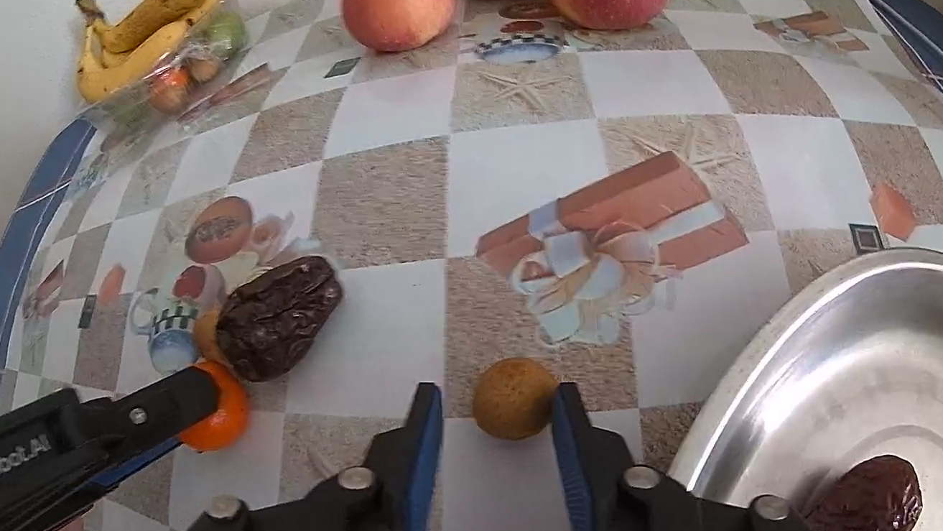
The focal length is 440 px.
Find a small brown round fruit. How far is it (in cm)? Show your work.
Pixel: (516, 390)
Opposite edges: (503, 438), (522, 358)
Span in the image = √((522 − 503)² + (438 − 358)²) = 82 px
True span ≈ 2.4 cm
Distance = focal length × true span / span in the image = 440 × 2.4 / 82 = 12.9 cm
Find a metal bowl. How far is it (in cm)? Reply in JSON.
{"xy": [843, 364], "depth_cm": 11.8}
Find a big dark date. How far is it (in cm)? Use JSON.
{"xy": [272, 319], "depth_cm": 14.2}
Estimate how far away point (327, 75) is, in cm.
24.2
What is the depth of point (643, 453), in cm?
12.7
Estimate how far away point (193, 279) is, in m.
0.19
